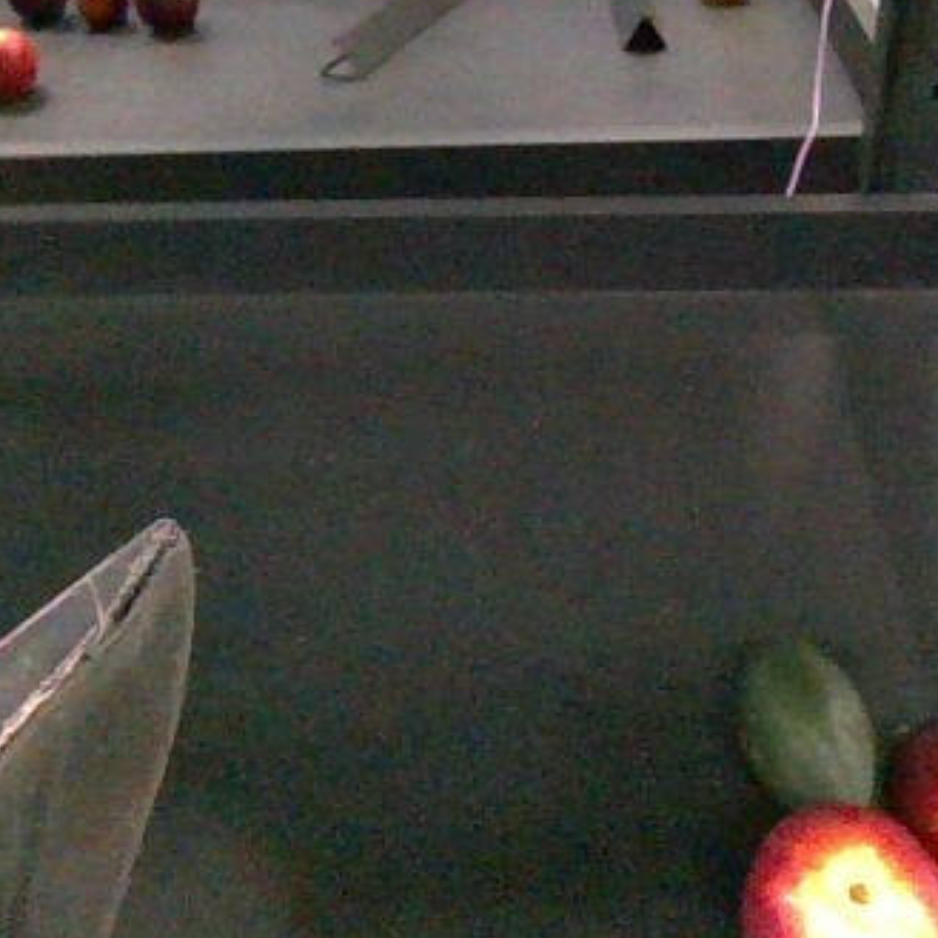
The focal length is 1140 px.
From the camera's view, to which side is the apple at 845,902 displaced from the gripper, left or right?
right

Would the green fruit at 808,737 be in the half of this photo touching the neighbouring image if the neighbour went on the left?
no

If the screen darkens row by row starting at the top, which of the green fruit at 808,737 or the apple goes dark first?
the green fruit

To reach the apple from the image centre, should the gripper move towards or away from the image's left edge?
away from

